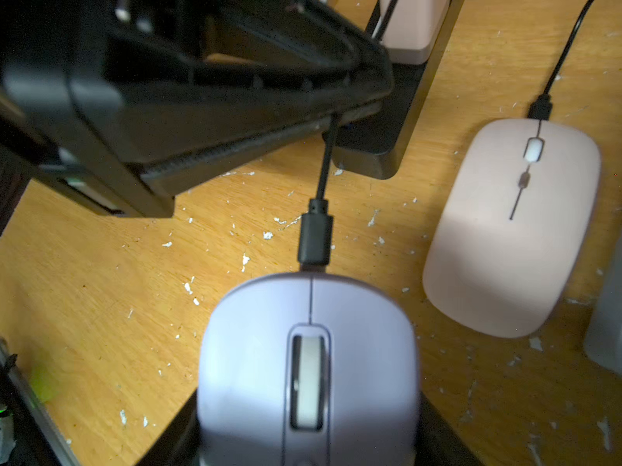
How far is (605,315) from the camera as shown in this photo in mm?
126

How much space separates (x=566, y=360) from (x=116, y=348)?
315 mm

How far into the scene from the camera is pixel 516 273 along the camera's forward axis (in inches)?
5.28

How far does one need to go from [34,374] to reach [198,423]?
0.34m

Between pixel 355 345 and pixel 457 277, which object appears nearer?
pixel 355 345

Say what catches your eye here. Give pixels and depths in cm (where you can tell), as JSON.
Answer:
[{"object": "lilac mouse", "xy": [258, 362], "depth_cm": 6.4}, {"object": "cable", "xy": [324, 170]}]

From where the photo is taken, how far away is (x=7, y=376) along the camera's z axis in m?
0.26

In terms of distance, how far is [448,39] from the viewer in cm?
18.6

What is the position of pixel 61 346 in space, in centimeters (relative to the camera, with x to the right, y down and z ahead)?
(-25.7, 10.8, 25.3)

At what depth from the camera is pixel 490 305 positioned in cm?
13.9

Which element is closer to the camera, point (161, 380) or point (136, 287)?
point (161, 380)

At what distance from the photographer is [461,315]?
0.14 m

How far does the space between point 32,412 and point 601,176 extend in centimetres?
47.8

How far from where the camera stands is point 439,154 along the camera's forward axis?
17.3cm

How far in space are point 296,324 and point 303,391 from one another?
0.01 metres

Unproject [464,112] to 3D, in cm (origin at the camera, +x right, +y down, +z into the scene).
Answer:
(9.8, -7.3, 17.4)

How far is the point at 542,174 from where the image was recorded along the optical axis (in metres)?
0.14
